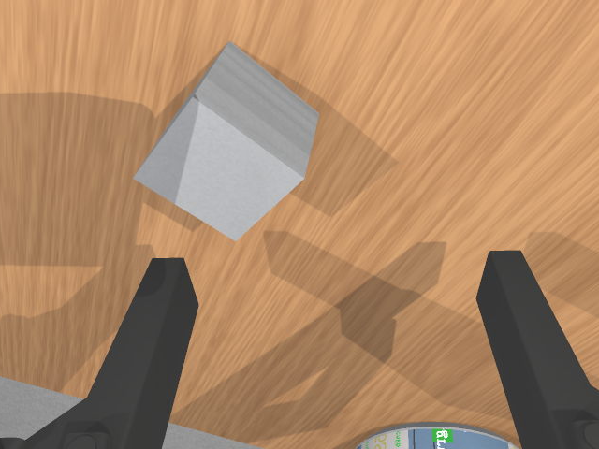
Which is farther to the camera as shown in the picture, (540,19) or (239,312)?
(239,312)

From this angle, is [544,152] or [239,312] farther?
[239,312]

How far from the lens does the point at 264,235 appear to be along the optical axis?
141mm

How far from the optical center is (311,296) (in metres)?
0.158

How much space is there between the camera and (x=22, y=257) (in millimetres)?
165

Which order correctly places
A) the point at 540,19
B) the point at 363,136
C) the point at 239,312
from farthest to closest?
the point at 239,312 → the point at 363,136 → the point at 540,19

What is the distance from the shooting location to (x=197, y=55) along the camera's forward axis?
0.348 ft

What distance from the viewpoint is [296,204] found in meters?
0.131

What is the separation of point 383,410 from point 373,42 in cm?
16.2

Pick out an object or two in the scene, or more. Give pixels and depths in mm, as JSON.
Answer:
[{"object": "cube", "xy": [232, 146], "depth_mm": 90}]

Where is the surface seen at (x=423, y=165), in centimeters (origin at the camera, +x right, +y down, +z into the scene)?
(3.1, -1.5, 11.6)

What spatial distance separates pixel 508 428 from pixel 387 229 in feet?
0.431

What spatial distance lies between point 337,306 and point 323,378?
4.9 centimetres

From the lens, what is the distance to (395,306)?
0.510 feet

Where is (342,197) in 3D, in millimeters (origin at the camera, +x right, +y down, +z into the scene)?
(12, -7, 127)

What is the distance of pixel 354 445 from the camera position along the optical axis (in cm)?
23.4

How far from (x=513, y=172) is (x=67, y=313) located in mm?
164

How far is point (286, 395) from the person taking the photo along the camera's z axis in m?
0.207
